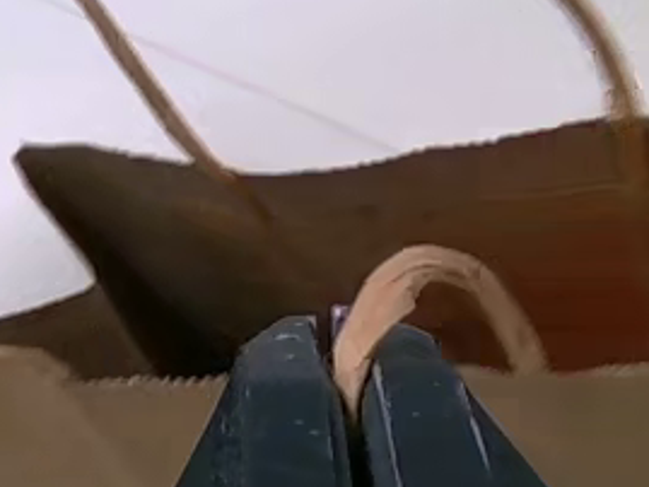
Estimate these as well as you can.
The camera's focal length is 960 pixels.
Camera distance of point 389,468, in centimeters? 7.0 centimeters.
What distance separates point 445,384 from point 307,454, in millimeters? 16 millimeters.
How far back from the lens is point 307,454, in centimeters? 7.0 centimeters.
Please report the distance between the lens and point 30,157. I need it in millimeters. 201 millimeters.
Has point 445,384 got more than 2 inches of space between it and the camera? Yes.
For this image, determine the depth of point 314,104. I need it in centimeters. 44.1 centimeters.
